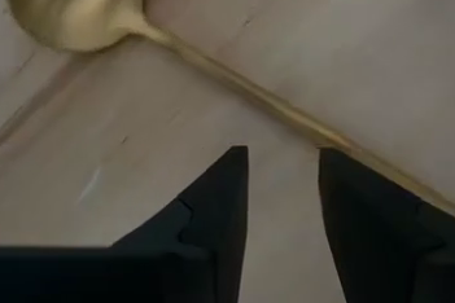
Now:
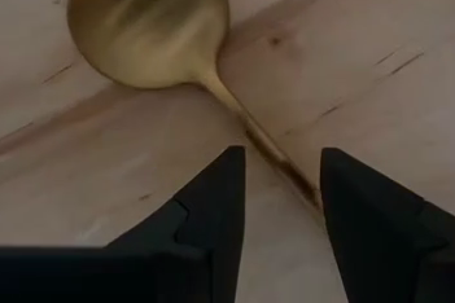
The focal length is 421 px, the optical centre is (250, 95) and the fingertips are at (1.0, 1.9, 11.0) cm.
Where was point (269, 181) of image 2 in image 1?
[220, 93]
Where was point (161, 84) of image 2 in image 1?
[110, 42]
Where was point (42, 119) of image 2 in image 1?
[27, 102]
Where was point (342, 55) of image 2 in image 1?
out of view
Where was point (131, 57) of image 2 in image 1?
[78, 28]
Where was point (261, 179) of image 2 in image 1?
[212, 95]
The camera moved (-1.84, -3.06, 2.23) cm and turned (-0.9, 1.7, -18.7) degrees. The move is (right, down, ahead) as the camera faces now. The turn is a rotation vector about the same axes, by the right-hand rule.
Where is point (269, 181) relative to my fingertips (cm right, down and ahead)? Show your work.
Match in image 1: (220, 93)
Lens distortion: small
Corrected for the turn = (220, 93) rotated by (0.9, -1.7, 18.7) degrees = (211, 75)
Disparity in y = 75 − 181 = -106 px
Pixels from centre = 75 − 95 = -20 px
Depth = (focal length × move down − pixels from centre × move ahead) / disparity = (421 × (-3.06) − (-20) × 2.23) / (-106) = (-1288.26 − (-44.6)) / (-106) = -1243.66 / (-106) = 11.7 cm
Right of the camera = (x − centre x) × depth / focal length = (269 − 250) × 11.7 / 421 = 0.5 cm
Down from the camera = (y − centre y) × depth / focal length = (181 − 95) × 11.7 / 421 = 2.4 cm
From the fingertips = (right, down, depth) − fingertips = (0.5, 2.4, 11.7) − (1.0, 1.9, 11.0) = (-0.5, 0.5, 0.7) cm
Between the fingers? maybe
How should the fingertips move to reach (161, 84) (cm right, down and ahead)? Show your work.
Match in image 1: (110, 42)
Lens distortion: small
Corrected for the turn = (110, 42) rotated by (0.9, -1.7, 18.7) degrees = (122, -10)
Disparity in y = -10 − 84 = -94 px
Pixels from centre = -10 − 95 = -105 px
Depth = (focal length × move down − pixels from centre × move ahead) / disparity = (421 × (-3.06) − (-105) × 2.23) / (-94) = (-1288.26 − (-234.15)) / (-94) = -1054.11 / (-94) = 11.2 cm
Right of the camera = (x − centre x) × depth / focal length = (161 − 250) × 11.2 / 421 = -2.4 cm
Down from the camera = (y − centre y) × depth / focal length = (84 − 95) × 11.2 / 421 = -0.3 cm
From the fingertips = (right, down, depth) − fingertips = (-2.4, -0.3, 11.2) − (1.0, 1.9, 11.0) = (-3.4, -2.2, 0.2) cm
Between the fingers? no
